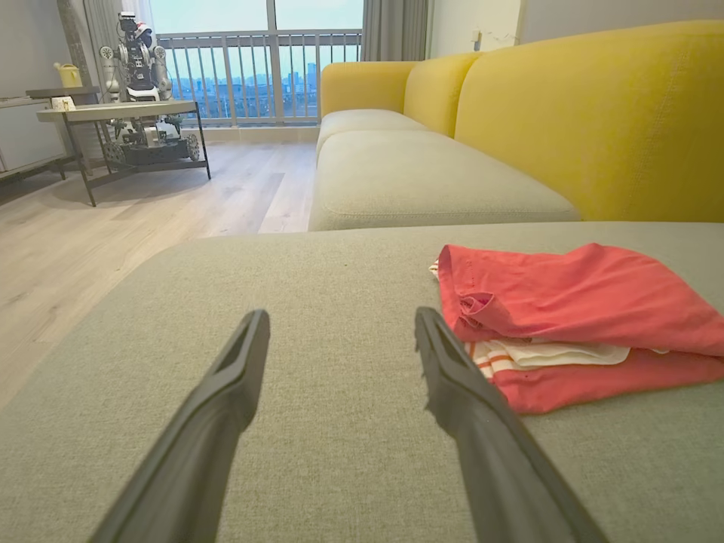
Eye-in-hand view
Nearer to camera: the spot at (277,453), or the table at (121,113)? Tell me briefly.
The spot at (277,453).
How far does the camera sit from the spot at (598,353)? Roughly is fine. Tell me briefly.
Around 28 cm.
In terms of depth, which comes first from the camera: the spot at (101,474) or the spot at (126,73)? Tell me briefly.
Going with the spot at (101,474).
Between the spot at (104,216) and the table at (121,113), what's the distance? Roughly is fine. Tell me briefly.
Just about 52 cm.
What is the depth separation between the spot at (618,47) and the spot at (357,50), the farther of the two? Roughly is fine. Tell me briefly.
Just about 261 cm.
